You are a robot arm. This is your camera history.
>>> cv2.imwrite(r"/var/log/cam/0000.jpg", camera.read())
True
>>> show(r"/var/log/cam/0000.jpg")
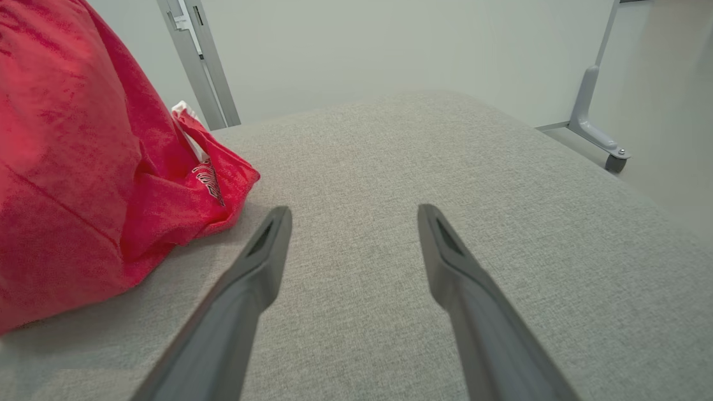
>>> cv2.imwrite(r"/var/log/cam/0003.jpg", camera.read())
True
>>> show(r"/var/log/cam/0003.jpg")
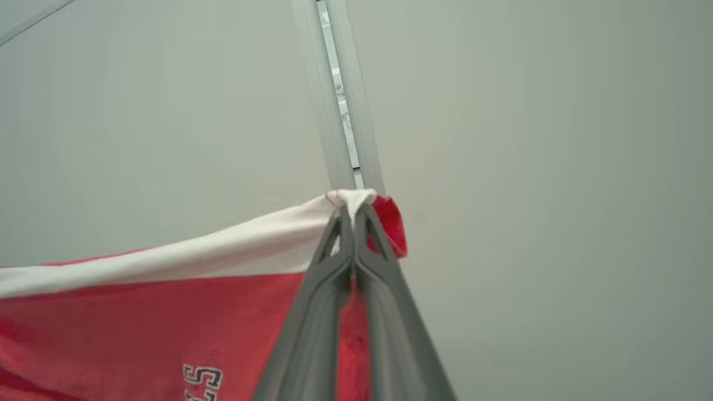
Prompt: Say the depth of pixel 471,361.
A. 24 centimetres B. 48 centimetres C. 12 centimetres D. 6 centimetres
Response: B

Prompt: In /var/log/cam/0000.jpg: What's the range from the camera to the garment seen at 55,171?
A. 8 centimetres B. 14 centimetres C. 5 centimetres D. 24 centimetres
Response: B

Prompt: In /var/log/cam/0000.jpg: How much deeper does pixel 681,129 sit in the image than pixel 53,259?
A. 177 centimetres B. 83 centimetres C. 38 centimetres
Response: B

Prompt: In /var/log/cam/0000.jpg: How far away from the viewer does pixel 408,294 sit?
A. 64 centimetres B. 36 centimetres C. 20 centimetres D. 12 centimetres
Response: C

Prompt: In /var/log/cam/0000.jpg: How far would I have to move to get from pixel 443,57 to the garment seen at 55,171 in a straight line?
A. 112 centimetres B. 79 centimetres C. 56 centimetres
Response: B

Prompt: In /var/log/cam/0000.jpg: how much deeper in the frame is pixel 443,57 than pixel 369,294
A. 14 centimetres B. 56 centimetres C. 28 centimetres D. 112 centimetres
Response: B

